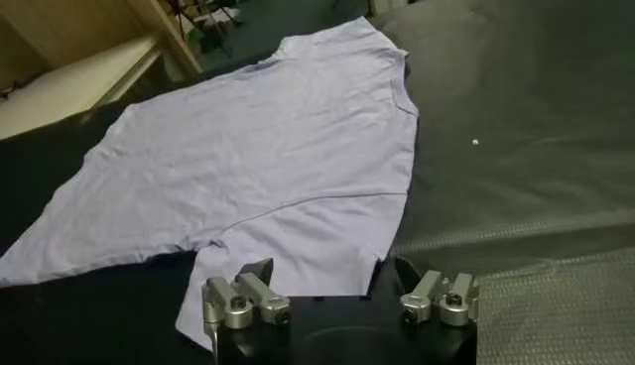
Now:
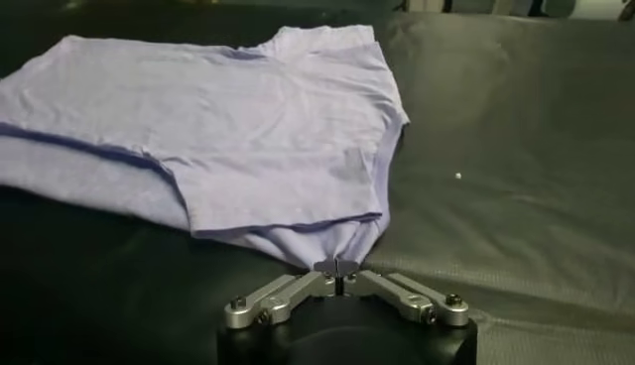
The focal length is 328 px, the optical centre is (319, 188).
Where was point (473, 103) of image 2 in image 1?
[467, 72]
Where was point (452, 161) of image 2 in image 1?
[467, 131]
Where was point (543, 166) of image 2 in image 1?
[554, 105]
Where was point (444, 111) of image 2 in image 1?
[441, 89]
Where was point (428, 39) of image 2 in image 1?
[404, 31]
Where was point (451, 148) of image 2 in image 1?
[460, 119]
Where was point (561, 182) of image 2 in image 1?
[577, 114]
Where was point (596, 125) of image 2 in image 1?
[594, 49]
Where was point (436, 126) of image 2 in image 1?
[438, 105]
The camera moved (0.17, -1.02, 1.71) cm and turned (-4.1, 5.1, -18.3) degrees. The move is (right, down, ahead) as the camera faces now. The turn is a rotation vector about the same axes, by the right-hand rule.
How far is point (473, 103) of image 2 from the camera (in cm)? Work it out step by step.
In image 1: (467, 72)
Lens distortion: small
Corrected for the turn = (467, 72) rotated by (4.1, -5.1, 18.3) degrees = (468, 98)
Disparity in x = 468 - 473 = -5 px, too small to triangulate
Depth: about 37.5 cm
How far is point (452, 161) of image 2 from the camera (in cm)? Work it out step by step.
In image 1: (467, 131)
Lens distortion: small
Corrected for the turn = (467, 131) rotated by (4.1, -5.1, 18.3) degrees = (448, 153)
Disparity in y = 153 - 161 = -8 px, too small to triangulate
Depth: about 31.6 cm
